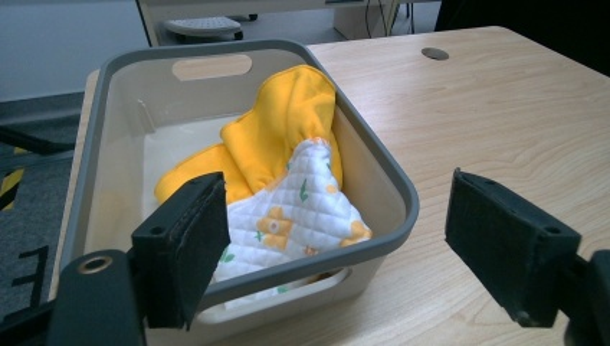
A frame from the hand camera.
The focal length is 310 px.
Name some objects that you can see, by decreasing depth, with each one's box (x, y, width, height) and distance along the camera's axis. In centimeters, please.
- beige plastic bin: [62, 40, 357, 305]; 33.7 cm
- yellow and white cloth: [155, 65, 218, 216]; 24.7 cm

